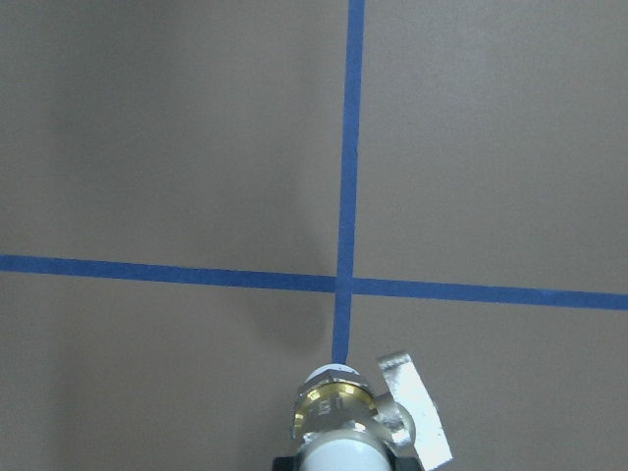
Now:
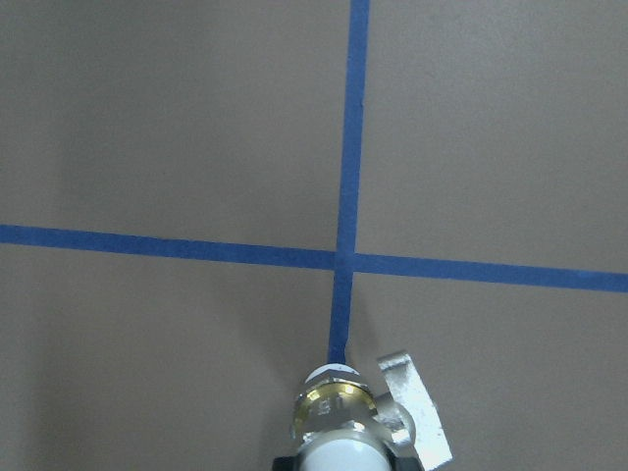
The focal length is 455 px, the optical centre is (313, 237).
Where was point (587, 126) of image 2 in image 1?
[547, 166]
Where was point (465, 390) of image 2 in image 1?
[449, 394]
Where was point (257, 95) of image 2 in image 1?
[266, 142]
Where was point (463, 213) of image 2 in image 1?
[444, 242]
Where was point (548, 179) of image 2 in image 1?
[515, 211]
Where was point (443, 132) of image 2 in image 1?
[425, 173]
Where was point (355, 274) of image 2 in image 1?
[353, 295]
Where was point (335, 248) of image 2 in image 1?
[335, 274]
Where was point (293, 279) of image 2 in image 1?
[299, 301]
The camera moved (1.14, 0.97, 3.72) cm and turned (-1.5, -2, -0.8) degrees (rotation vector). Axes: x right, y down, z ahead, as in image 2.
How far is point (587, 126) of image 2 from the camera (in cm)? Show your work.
Match in image 1: (547, 166)
Lens distortion: small
With the camera's turn undone = (547, 166) rotated by (1.5, 2, 0.8) degrees = (570, 156)
Parallax in y = 156 - 126 = 30 px
Pixels from centre = 156 - 237 = -81 px
Depth = (focal length * move down - pixels from centre * move ahead) / parallax = (455 * 0.97 - (-81) * 3.72) / 30 = (441.35 - (-301.32)) / 30 = 742.67 / 30 = 24.8 cm
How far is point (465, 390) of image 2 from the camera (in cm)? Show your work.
Match in image 1: (449, 394)
Lens distortion: small
With the camera's turn undone = (449, 394) rotated by (1.5, 2, 0.8) degrees = (463, 384)
Parallax in y = 384 - 390 = -6 px, too small to triangulate
Depth ≈ 24.3 cm
